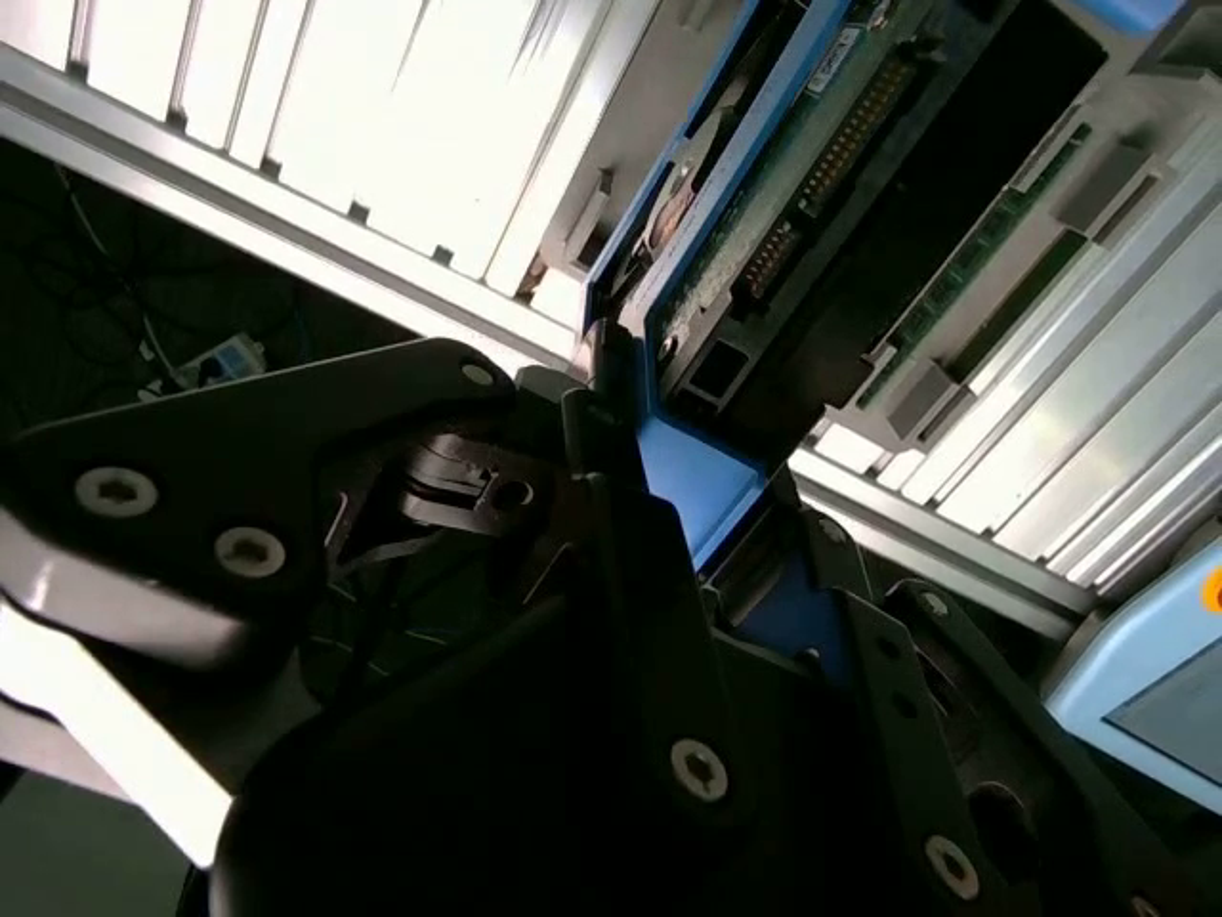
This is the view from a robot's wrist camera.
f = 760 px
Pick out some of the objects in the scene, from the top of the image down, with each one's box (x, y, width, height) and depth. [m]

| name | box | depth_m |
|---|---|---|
| green circuit board | [857, 124, 235, 285] | 0.299 |
| white power strip | [137, 332, 130, 69] | 1.269 |
| light blue device | [1046, 537, 176, 277] | 0.420 |

